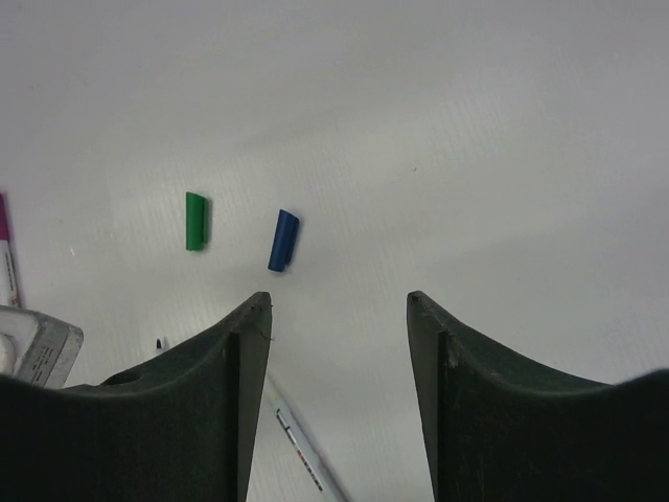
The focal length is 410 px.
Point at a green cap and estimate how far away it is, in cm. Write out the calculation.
Position in the image: (195, 203)
Edges: (197, 195), (197, 250)
Size in pixels = 250 − 195 = 55 px
Physical size ≈ 3.9 cm
Depth = focal length × physical size / size in pixels = 410 × 3.9 / 55 = 29.1 cm
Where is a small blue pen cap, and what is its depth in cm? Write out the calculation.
Position in the image: (289, 224)
Edges: (278, 271), (290, 213)
Size in pixels = √((290 − 278)² + (271 − 213)²) = 59 px
Physical size ≈ 4.0 cm
Depth = focal length × physical size / size in pixels = 410 × 4.0 / 59 = 27.8 cm
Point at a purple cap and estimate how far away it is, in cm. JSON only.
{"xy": [3, 211], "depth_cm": 32.8}
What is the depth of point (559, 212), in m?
0.255
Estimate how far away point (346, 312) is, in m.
0.276
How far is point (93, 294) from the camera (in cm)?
31.1
